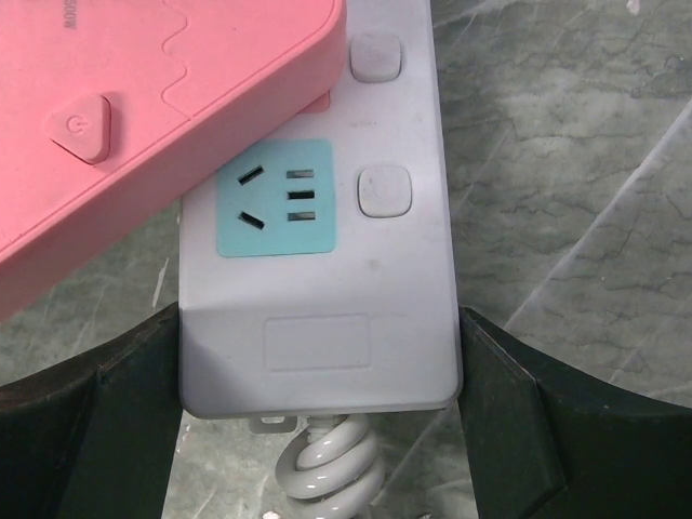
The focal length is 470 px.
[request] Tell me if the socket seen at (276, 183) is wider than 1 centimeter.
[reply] yep
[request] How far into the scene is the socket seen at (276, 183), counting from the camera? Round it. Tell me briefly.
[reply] Its depth is about 13 centimeters.
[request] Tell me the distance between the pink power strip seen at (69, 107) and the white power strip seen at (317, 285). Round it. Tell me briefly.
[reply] The distance is about 7 centimeters.
